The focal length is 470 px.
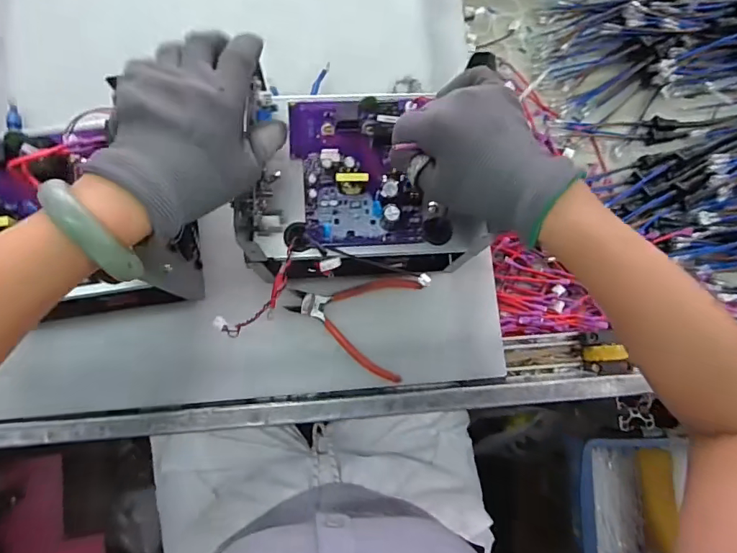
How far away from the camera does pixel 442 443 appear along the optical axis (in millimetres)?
591

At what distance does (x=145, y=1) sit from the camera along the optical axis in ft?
1.84

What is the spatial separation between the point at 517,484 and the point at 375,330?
0.93 metres

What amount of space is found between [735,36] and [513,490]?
108.2cm

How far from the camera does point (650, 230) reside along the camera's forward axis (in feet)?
2.03

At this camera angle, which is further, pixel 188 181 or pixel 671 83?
pixel 671 83

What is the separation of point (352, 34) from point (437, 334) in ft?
1.27

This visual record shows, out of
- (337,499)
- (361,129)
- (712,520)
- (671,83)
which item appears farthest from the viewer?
(671,83)

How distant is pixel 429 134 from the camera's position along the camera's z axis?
326mm

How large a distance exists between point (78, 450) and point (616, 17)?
1281 mm

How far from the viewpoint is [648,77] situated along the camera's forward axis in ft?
2.16

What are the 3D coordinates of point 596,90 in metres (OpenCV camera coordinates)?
(0.319, -0.261, 0.666)

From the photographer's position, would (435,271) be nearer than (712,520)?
No

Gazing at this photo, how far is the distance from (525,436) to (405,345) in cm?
52.8

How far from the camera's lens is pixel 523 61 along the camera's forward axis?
66.9 cm

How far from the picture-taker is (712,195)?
628 millimetres

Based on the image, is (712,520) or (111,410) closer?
(712,520)

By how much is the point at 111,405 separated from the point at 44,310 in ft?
0.94

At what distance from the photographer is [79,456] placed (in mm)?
1044

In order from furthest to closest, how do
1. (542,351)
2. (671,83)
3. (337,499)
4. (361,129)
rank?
(671,83) → (542,351) → (337,499) → (361,129)

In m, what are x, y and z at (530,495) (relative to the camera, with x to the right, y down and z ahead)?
(0.412, 0.556, 1.205)

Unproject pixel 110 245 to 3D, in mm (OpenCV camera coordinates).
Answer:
(-145, -18, 267)

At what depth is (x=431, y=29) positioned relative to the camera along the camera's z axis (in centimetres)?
59.8
